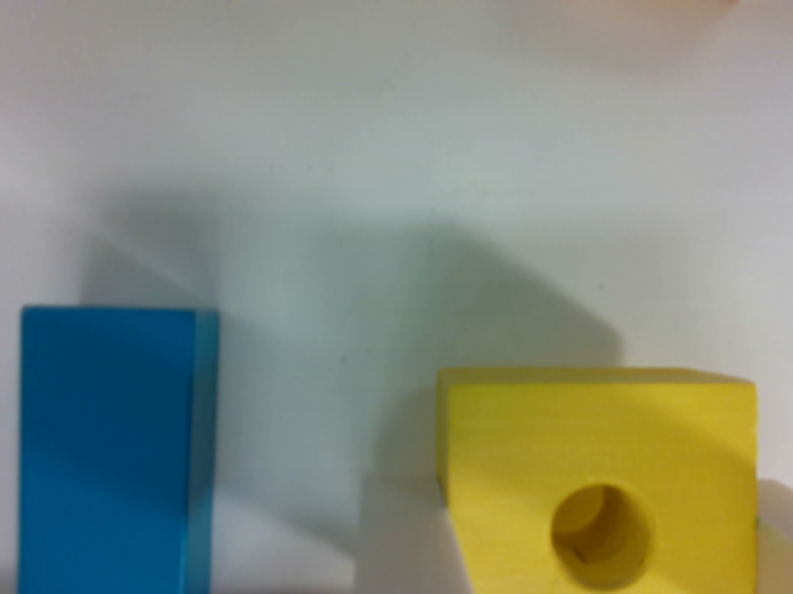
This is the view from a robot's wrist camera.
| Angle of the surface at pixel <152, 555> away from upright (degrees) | 87 deg |
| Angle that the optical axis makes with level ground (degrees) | 88 deg |
